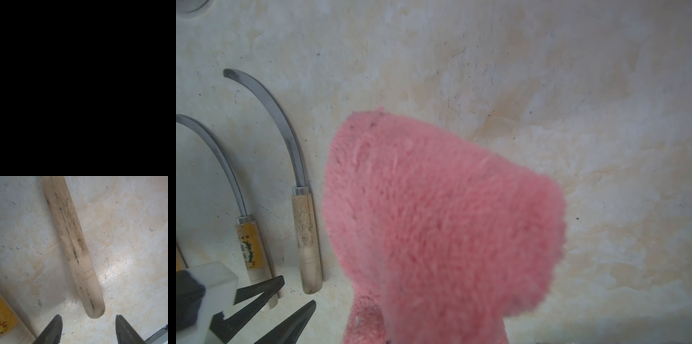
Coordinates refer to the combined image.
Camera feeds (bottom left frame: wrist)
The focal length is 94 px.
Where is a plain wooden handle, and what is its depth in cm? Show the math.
Position in the image: (72, 241)
Opposite edges: (63, 249), (85, 241)
Apparent size = √((85 − 63)² + (249 − 241)²) = 23 px
Real size ≈ 2.0 cm
Depth = focal length × real size / apparent size = 94 × 2.0 / 23 = 8.2 cm
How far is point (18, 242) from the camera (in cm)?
8.8
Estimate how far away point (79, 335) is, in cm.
12.4
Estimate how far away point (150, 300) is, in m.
0.13
